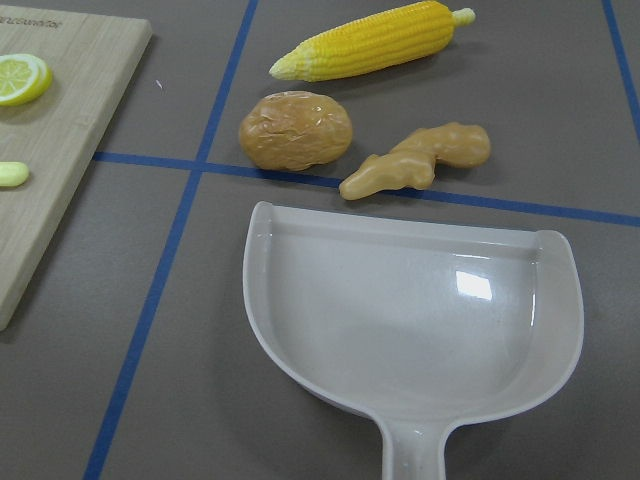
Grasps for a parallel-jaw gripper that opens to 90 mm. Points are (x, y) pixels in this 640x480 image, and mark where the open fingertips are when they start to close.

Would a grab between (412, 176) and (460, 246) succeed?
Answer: No

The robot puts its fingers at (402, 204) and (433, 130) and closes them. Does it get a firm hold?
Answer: Yes

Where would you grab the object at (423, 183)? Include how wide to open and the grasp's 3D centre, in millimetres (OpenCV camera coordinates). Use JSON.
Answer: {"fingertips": [[390, 143], [434, 202]], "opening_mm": 70, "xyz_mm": [77, -60, 394]}

